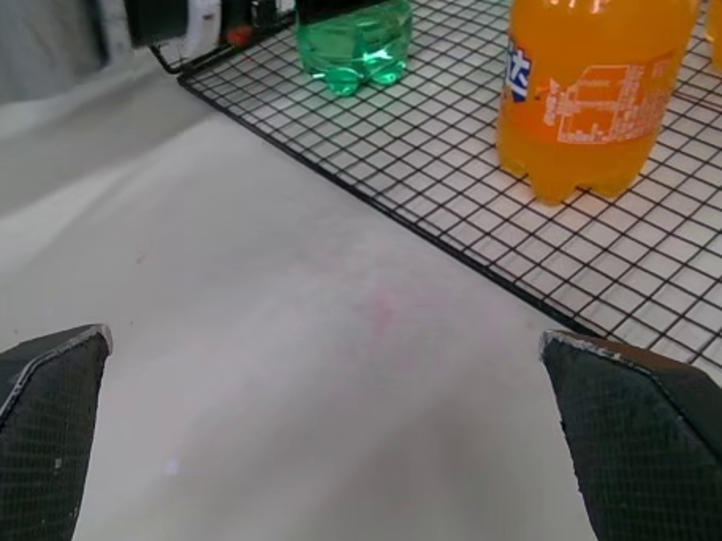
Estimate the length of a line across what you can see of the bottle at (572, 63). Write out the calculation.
Physical size ≈ 6.1 cm
Opposite edges: (509, 56), (676, 75)
Apparent size = √((676 − 509)² + (75 − 56)²) = 168 px
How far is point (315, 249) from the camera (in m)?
0.262
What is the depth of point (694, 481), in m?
0.066
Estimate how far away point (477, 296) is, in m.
0.232
